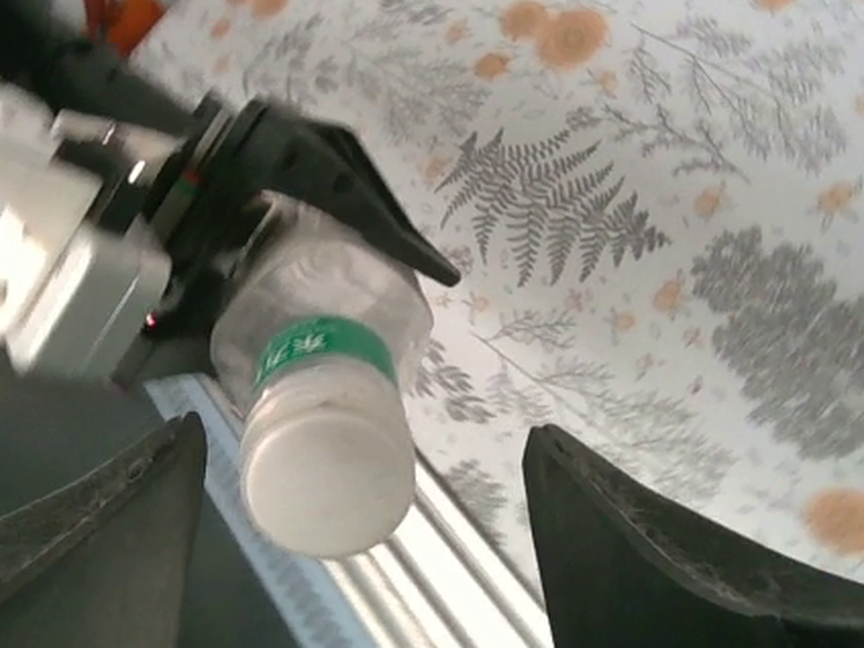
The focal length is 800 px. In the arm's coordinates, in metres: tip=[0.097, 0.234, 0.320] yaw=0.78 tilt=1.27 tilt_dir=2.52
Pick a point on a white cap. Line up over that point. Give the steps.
White cap: at (322, 477)
Going straight down, the gripper lands at: (662, 562)
Gap right in the image ≈ -0.020 m
Gap up in the image ≈ -0.004 m
Image right, in the arm's axes = (cos(yaw), sin(yaw)) = (cos(0.78), sin(0.78)) = (0.711, 0.703)
Image up, in the arm's axes = (-sin(yaw), cos(yaw)) = (-0.703, 0.711)
Move = gap right × image right + gap up × image up = -0.020 × (0.711, 0.703) + (-0.004) × (-0.703, 0.711) = (-0.011, -0.017) m
New position = tip + move = (0.097, 0.234) + (-0.011, -0.017) = (0.086, 0.217) m
Distance to move = √((-0.011)² + (-0.017)²) = 0.02025 m
Already lined up (within 0.02 m)? 0.02025 ≥ 0.02, so no
